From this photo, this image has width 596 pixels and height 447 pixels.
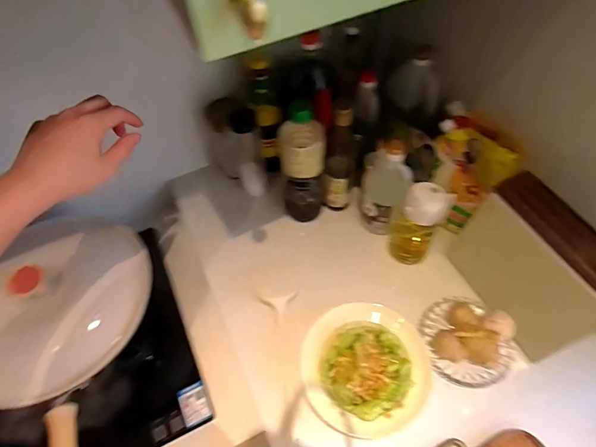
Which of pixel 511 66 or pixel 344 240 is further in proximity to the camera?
pixel 344 240

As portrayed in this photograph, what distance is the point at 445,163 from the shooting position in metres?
0.653

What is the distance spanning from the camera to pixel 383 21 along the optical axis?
0.709m

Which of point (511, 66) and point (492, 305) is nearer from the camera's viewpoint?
point (511, 66)

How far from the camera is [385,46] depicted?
0.750 meters

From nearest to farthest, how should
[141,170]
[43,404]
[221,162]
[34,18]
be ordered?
[43,404]
[34,18]
[221,162]
[141,170]

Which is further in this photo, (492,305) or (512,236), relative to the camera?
(492,305)

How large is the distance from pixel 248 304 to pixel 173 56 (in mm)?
569

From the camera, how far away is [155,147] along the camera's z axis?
36.33 inches

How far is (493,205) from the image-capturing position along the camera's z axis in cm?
60.1

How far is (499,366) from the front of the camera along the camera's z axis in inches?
23.91

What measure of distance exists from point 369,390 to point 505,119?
481 mm

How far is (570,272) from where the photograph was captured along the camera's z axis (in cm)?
52.6

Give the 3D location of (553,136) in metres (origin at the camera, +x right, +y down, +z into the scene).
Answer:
(0.371, -0.127, 0.557)

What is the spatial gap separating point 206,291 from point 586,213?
65.1cm

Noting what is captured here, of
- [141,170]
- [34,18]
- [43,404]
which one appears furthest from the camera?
[141,170]

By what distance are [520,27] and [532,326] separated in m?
0.452

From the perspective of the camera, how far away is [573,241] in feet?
1.725

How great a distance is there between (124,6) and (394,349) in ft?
2.567

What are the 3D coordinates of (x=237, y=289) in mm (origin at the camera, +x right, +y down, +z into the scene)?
(-121, 133, 770)

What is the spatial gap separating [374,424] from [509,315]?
0.906 ft

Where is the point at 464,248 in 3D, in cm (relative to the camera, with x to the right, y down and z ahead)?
(29.1, 4.3, 67.2)

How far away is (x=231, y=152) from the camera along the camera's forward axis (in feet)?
2.598
